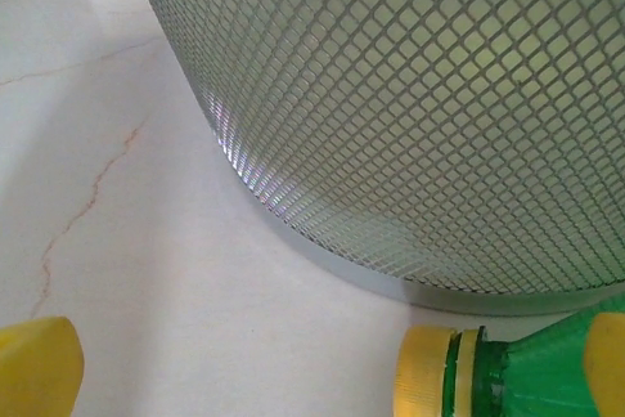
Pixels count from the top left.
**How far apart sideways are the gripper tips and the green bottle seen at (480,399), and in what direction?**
3.5cm to the right

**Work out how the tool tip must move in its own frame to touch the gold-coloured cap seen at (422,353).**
2.3cm to the right, then 2.5cm down, then 2.1cm forward

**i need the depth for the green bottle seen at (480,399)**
11.5cm

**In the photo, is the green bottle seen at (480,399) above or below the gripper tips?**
below

